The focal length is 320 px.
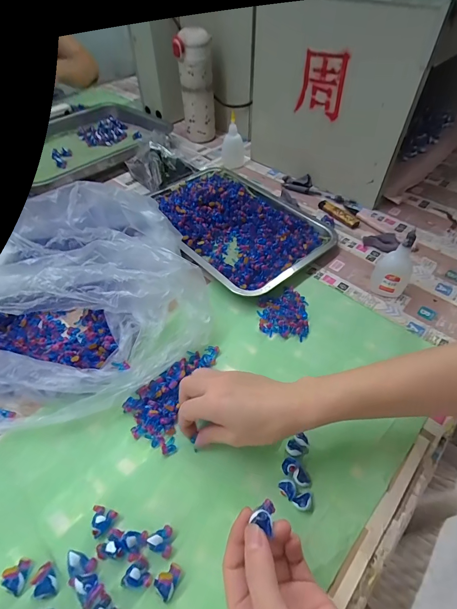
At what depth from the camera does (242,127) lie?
792 mm

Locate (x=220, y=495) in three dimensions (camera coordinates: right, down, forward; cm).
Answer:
(-0.7, 17.3, 29.3)

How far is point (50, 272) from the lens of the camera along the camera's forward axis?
12.15 inches

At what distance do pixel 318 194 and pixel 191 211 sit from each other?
0.26 m

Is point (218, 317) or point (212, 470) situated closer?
point (212, 470)

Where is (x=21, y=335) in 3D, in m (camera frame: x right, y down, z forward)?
(-0.259, 0.039, 0.406)

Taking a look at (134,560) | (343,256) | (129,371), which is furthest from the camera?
(343,256)

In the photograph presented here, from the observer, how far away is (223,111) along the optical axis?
0.79m

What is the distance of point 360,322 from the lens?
42.4 cm

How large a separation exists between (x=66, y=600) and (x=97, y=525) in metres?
0.05

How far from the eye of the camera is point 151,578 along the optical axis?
0.831ft

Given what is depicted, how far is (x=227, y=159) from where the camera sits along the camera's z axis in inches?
27.31

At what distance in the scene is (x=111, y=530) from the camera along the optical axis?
0.901ft

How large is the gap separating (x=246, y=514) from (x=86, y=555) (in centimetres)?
14.4

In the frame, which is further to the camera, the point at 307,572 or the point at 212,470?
the point at 212,470

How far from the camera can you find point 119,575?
260 millimetres

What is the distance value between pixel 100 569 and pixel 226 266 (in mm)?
356

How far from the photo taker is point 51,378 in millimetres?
334

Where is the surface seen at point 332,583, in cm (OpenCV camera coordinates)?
(8.1, 21.6, 25.2)

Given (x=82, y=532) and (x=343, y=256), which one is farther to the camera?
(x=343, y=256)

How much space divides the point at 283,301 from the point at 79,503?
0.32 metres

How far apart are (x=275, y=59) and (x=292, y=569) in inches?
30.62

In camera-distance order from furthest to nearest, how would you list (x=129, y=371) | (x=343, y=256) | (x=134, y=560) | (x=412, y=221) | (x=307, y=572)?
1. (x=412, y=221)
2. (x=343, y=256)
3. (x=129, y=371)
4. (x=134, y=560)
5. (x=307, y=572)
